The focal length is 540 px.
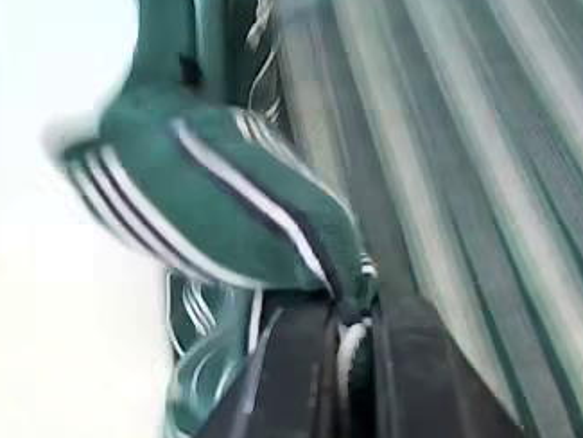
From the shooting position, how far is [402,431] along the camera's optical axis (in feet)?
0.196

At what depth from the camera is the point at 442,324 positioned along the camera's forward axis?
0.246 ft

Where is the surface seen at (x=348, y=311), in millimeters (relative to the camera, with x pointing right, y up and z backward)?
(9, -14, -84)

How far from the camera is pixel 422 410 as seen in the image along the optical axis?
61 mm

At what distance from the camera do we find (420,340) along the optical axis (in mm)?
71

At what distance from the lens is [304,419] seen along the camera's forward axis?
6.2 centimetres

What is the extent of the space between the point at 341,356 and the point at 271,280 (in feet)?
0.068

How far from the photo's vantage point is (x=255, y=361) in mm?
72

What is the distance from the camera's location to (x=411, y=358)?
0.224 ft

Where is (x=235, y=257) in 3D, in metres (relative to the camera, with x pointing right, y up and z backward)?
(-0.009, -0.007, -0.096)

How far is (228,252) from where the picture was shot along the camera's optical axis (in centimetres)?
9.7

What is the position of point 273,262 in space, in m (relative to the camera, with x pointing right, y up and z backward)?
(-0.003, -0.007, -0.093)

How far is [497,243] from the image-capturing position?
188mm
